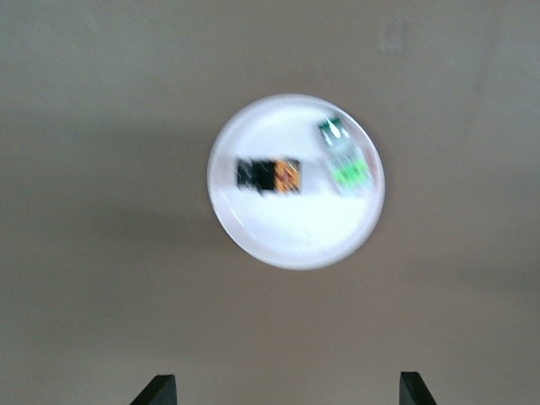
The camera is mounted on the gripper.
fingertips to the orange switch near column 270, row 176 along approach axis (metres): 0.23
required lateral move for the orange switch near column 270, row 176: left
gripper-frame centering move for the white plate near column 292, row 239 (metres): 0.02 left, 0.04 up
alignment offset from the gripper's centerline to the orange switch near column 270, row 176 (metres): 0.04 left, 0.11 up
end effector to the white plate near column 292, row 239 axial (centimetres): 28
